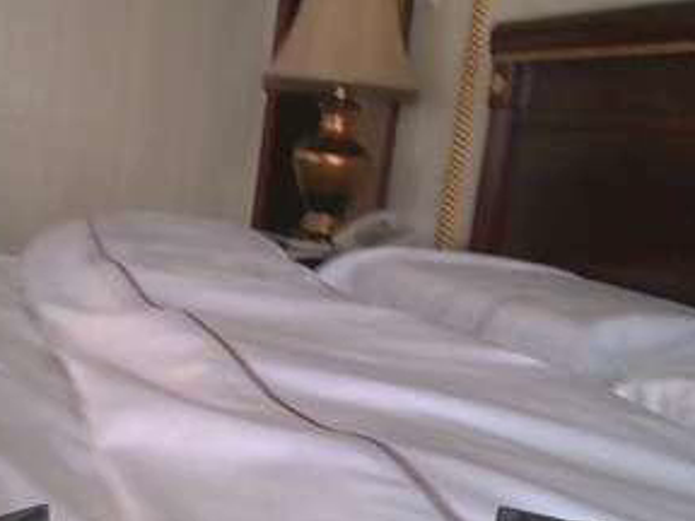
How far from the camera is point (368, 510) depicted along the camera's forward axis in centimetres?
49.4

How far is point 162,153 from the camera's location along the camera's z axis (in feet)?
11.89

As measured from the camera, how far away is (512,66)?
2129mm

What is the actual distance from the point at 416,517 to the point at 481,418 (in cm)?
18.2

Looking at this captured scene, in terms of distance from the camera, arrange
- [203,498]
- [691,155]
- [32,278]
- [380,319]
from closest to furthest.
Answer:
1. [203,498]
2. [380,319]
3. [32,278]
4. [691,155]

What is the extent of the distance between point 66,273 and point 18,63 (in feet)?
7.80

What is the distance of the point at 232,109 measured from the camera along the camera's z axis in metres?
3.71

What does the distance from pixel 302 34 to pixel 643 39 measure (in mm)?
974

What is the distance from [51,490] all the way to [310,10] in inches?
80.22

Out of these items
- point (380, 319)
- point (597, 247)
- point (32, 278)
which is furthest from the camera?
point (597, 247)

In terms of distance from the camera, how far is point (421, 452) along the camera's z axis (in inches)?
21.69

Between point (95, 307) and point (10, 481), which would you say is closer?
point (10, 481)

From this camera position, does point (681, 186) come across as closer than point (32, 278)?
No

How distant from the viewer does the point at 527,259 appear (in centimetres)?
206.7

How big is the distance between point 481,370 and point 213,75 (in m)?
3.05

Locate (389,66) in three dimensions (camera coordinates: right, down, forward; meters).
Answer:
(0.100, -0.489, 2.455)

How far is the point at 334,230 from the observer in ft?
8.30

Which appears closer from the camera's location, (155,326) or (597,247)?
(155,326)

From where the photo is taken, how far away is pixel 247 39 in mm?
3692

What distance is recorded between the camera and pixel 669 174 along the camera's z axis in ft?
5.62

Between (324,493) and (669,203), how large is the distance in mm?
1337

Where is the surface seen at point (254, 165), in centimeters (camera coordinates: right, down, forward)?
(-37.6, -37.6, 377.8)

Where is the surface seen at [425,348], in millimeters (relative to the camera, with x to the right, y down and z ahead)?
(68, 80, 862)
